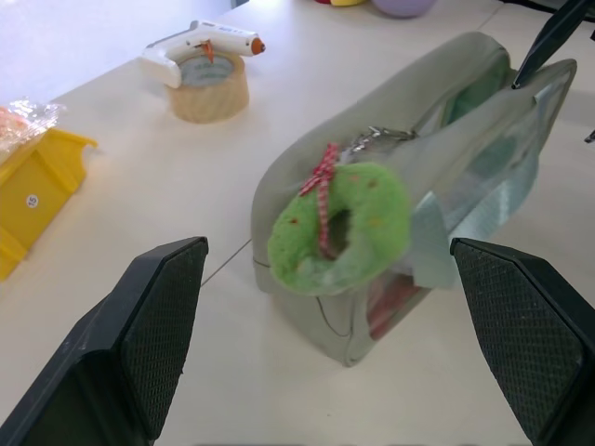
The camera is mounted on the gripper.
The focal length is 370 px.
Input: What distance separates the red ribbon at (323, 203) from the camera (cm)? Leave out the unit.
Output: 16.2
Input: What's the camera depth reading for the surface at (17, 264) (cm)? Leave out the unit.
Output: 33.4
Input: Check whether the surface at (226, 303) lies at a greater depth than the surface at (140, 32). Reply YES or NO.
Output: NO
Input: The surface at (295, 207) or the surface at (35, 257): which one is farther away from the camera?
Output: surface at (35, 257)
